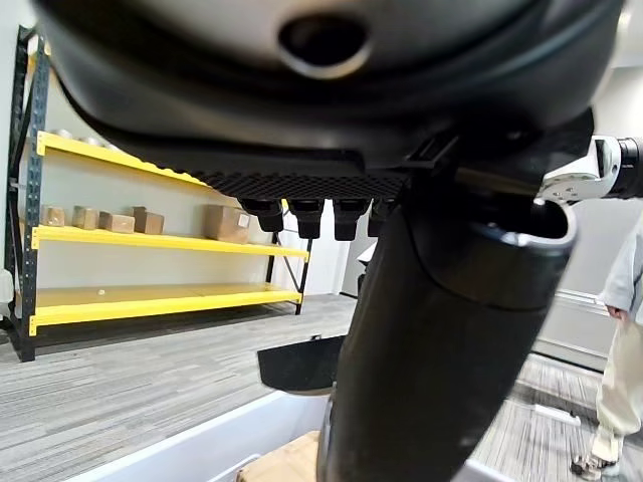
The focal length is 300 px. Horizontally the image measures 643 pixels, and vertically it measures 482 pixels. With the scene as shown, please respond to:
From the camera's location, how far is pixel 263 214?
14.4 cm

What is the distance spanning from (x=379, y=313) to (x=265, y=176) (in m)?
0.040

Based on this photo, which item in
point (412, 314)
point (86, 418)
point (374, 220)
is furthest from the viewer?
point (86, 418)

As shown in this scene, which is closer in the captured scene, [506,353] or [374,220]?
[506,353]

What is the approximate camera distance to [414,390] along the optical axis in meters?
0.070

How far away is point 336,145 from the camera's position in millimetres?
54

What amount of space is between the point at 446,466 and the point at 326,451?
0.124 feet

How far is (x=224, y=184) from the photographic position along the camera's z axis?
0.268ft

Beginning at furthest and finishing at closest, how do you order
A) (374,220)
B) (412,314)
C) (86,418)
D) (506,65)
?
(86,418) → (374,220) → (412,314) → (506,65)

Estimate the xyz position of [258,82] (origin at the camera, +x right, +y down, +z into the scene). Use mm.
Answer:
(-11, -25, 45)

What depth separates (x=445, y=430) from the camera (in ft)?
0.236

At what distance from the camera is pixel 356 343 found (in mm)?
78

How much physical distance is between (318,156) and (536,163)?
3.8cm

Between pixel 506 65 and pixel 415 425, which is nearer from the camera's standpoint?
pixel 506 65

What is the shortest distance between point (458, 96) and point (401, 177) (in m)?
0.023

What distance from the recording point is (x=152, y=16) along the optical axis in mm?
38

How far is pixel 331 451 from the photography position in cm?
9.1

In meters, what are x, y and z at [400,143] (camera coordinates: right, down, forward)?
(0.012, -0.019, 0.053)

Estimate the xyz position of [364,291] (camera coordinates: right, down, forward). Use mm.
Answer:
(8, 10, 77)

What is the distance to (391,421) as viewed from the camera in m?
0.073

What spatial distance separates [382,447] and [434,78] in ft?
0.262

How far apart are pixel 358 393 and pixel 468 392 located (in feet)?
0.084

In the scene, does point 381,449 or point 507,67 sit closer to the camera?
point 507,67
